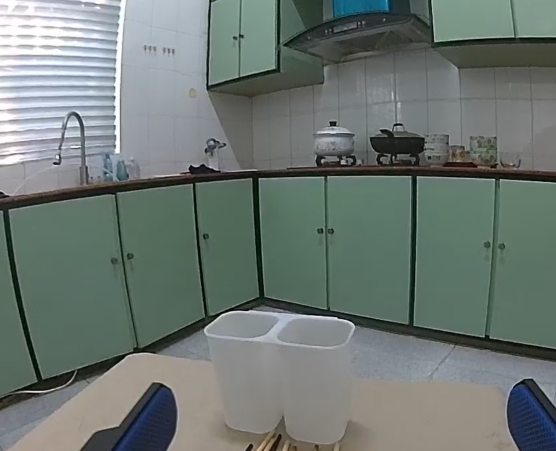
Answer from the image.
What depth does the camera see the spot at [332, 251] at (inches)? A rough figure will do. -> 81in
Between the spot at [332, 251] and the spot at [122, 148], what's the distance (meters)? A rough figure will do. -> 1.32m
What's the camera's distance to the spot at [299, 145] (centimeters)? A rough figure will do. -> 277cm
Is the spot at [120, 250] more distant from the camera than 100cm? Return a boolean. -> True
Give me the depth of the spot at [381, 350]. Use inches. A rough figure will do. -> 67in
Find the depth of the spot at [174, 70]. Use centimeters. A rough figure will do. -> 245cm
